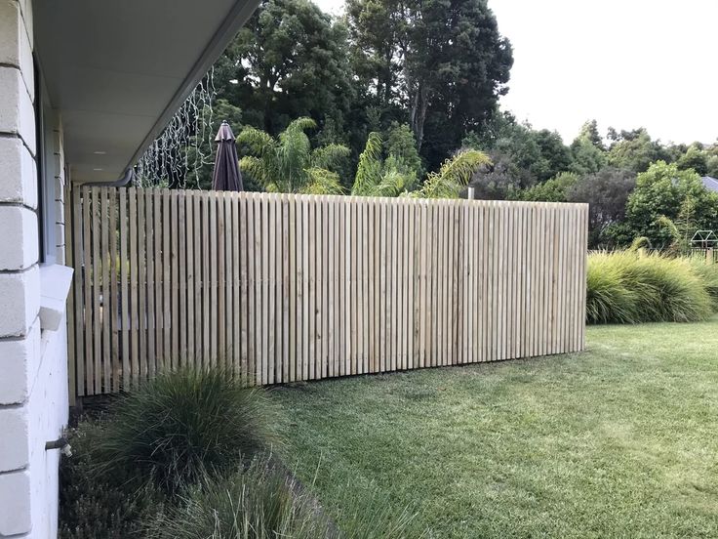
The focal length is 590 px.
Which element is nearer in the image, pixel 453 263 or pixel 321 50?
pixel 453 263

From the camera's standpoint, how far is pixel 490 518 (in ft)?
10.6

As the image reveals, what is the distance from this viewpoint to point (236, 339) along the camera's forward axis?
19.5 ft

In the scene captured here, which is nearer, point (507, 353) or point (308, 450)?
point (308, 450)

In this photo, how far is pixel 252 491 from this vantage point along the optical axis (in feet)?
7.80

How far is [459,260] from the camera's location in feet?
23.1

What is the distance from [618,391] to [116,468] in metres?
4.70

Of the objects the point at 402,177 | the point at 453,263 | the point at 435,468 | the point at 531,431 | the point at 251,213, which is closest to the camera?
the point at 435,468

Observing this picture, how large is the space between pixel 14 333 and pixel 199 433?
2.18 meters

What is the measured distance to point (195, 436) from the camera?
342cm

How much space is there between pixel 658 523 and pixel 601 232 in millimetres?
19465

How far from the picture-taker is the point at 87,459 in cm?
326

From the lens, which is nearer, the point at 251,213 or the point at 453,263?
the point at 251,213

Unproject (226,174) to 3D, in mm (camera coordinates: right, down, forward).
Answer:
(-1770, -1273, 7855)

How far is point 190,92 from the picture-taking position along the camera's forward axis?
11.6ft

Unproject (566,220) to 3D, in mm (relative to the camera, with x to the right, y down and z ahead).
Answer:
(2713, -645, 7680)

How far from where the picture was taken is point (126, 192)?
17.8 feet

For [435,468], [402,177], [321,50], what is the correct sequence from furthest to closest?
[321,50] → [402,177] → [435,468]

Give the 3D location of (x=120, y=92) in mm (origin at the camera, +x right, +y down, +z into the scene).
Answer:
(-1471, -1092, 3619)

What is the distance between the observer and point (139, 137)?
207 inches

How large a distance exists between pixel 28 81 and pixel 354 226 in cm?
486

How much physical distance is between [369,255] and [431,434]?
98.6 inches

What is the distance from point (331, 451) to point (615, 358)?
464 cm
